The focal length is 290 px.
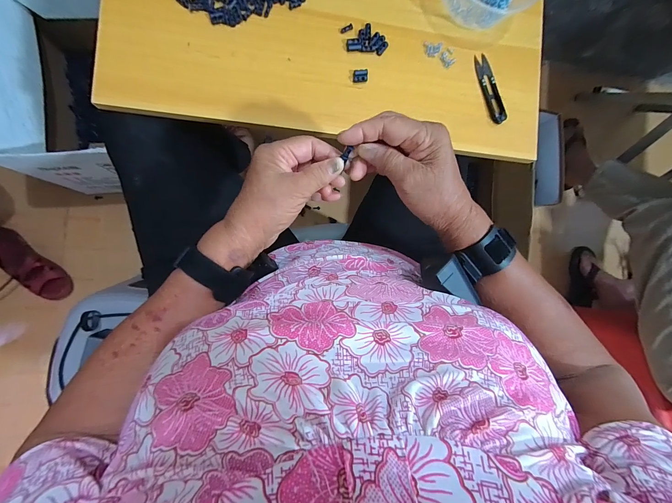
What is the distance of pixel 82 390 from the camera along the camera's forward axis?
0.714ft

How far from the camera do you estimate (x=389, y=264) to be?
1.022 feet

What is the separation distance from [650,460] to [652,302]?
70.9 cm

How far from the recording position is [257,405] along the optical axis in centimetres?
15.9

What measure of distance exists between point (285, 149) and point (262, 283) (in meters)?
0.13

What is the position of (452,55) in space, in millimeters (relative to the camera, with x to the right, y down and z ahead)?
(163, -276, 404)

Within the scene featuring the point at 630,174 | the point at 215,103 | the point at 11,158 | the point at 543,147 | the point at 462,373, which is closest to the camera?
the point at 462,373

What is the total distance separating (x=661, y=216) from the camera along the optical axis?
2.017ft

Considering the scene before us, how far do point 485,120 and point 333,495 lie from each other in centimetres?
47.4

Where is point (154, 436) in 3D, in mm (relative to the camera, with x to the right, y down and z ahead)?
(-102, 103, 161)

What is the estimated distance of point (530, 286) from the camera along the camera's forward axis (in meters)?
0.27

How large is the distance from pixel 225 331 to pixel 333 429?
94 millimetres

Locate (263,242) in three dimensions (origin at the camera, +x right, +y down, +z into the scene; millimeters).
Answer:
(-68, -8, 269)

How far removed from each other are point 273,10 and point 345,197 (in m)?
0.55

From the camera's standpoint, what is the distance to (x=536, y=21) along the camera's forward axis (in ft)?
1.38

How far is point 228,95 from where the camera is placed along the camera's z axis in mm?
363

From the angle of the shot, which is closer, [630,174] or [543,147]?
[630,174]

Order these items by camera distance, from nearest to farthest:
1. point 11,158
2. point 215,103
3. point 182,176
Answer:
point 215,103, point 182,176, point 11,158

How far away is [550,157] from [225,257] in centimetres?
102.9

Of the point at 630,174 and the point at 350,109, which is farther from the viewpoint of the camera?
the point at 630,174

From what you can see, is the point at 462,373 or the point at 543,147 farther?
the point at 543,147

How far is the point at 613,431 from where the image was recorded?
197 millimetres

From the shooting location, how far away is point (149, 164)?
36.7cm
